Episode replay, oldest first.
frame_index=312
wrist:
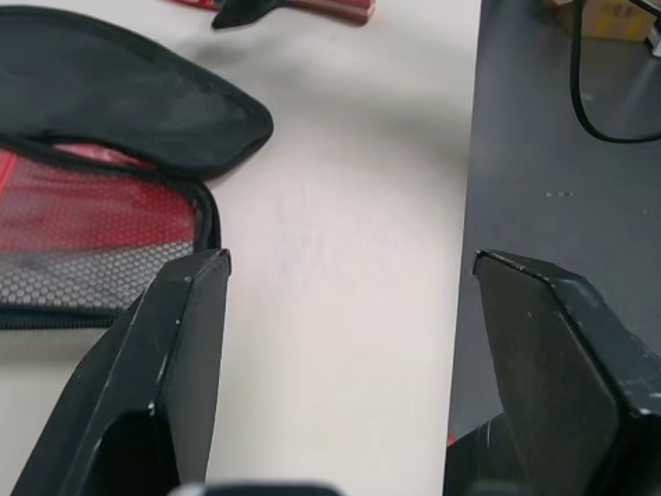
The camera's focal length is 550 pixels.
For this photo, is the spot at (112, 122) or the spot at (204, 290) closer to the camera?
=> the spot at (204, 290)
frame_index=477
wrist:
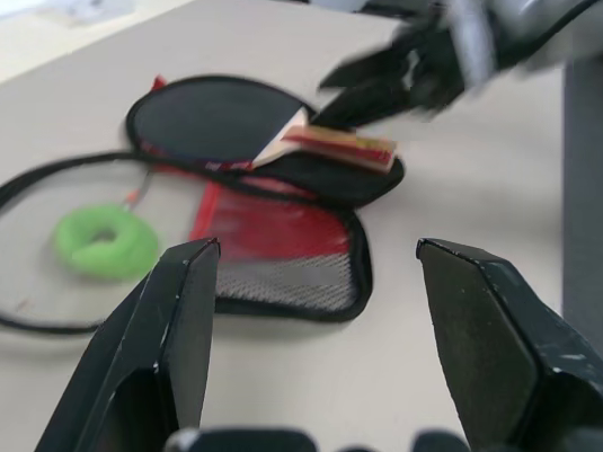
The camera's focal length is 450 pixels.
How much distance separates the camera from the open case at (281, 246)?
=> 0.306 m
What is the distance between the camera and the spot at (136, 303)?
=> 0.068 m
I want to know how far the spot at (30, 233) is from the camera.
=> 0.313 m
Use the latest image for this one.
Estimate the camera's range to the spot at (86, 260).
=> 0.269 m
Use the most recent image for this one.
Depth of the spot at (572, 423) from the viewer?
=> 0.063 m
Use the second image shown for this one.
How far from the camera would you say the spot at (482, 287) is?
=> 0.075 m
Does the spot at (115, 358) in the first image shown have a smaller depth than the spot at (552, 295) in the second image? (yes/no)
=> yes
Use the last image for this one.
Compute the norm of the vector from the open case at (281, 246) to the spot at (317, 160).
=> 0.104 m
